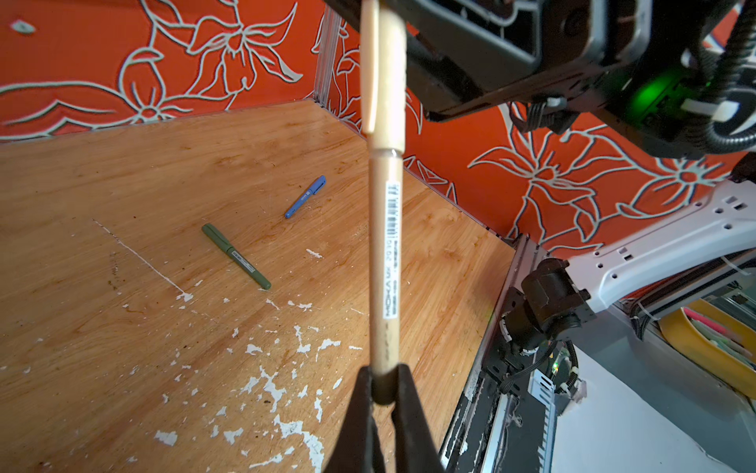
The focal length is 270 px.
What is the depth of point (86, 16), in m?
0.404
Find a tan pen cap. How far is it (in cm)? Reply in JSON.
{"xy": [384, 82], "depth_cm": 8.5}
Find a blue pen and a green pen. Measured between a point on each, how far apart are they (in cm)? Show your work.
Blue pen: pixel (306, 196), depth: about 51.4 cm
Green pen: pixel (236, 255), depth: about 38.2 cm
Offset across the image: about 11.3 cm
Depth offset = 51.4 - 38.2 = 13.2 cm
Distance = sqrt(offset across the image^2 + depth offset^2) = sqrt(11.3^2 + 13.2^2) = 17.4 cm
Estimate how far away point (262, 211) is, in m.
0.463
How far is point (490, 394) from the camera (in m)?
0.384
